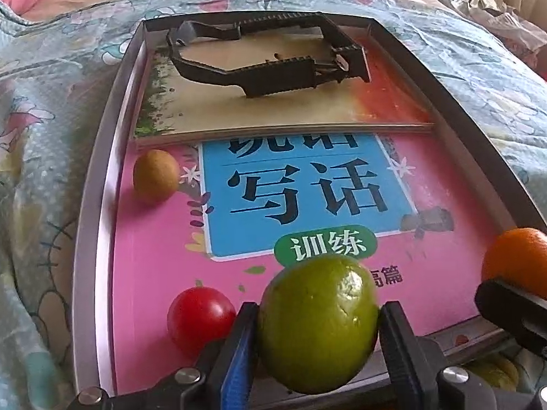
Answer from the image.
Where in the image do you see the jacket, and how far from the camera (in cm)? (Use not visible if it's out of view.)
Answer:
not visible
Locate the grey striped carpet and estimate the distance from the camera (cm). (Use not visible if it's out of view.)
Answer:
not visible
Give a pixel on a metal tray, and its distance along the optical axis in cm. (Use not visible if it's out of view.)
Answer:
[93, 224], 12.6 cm
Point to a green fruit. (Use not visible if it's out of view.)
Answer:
[319, 323]
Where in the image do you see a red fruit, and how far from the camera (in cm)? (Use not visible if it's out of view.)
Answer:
[198, 320], 10.6 cm
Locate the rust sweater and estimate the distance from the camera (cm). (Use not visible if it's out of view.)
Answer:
not visible
